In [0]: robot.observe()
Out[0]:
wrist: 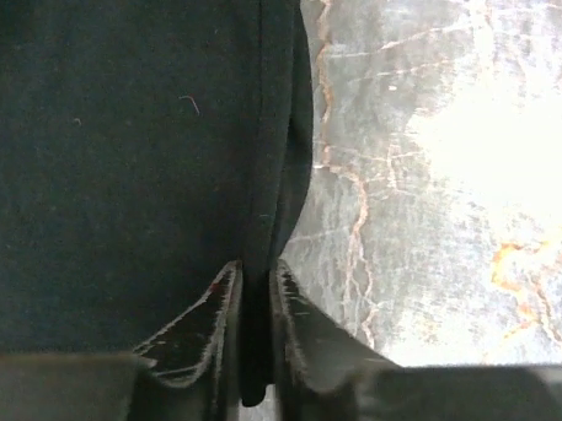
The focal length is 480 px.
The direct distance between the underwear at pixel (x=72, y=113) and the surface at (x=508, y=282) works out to 14.5 cm.
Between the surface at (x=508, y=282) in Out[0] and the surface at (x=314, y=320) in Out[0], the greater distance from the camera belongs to the surface at (x=508, y=282) in Out[0].
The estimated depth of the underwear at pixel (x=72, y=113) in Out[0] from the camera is 15.4 cm.
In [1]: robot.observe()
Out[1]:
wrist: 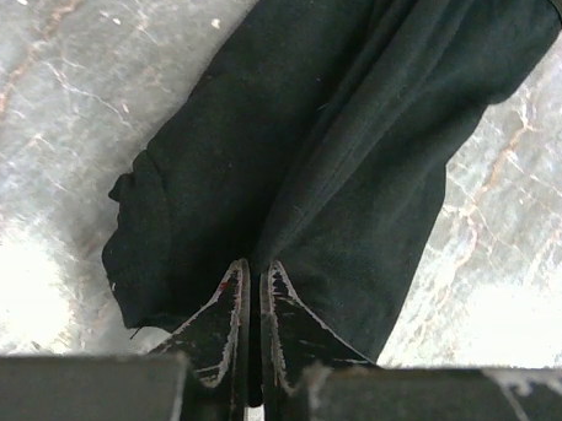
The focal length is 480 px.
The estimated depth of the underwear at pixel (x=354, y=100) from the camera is 16.8 cm.
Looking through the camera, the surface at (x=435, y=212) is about 20.4 cm away.
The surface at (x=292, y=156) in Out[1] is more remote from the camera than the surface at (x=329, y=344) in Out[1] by 8.9 cm.
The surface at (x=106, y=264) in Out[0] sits 15.5 cm from the camera.
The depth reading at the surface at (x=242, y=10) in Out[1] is 17.4 cm.
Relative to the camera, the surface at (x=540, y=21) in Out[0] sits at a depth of 14.3 cm.
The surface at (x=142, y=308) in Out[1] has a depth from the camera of 15.6 cm.
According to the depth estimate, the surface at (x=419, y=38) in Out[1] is 17.7 cm from the camera.
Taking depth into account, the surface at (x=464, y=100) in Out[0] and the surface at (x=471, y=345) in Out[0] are 7.3 cm apart.
